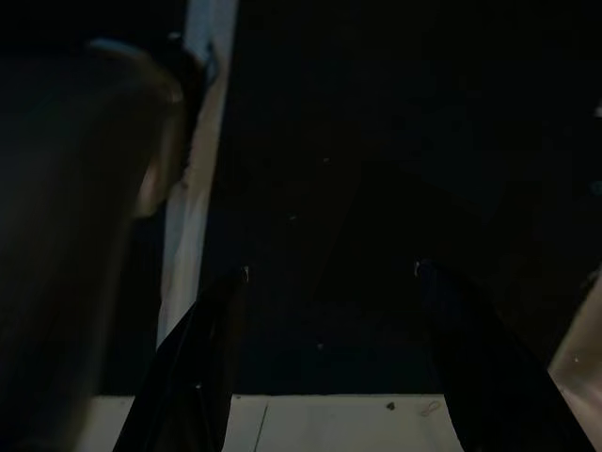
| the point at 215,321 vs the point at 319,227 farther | The point at 319,227. |
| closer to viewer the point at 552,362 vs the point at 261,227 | The point at 261,227. |
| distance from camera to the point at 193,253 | 59.0 cm. |
